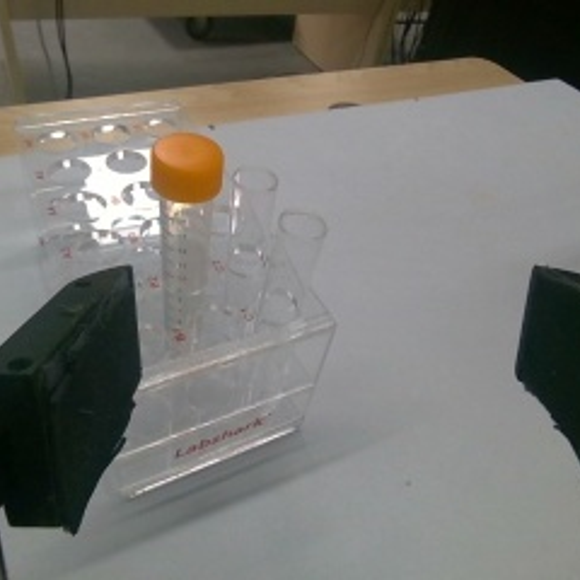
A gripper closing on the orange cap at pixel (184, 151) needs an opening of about 1.9 cm.
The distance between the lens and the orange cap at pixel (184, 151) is 14.8 cm.
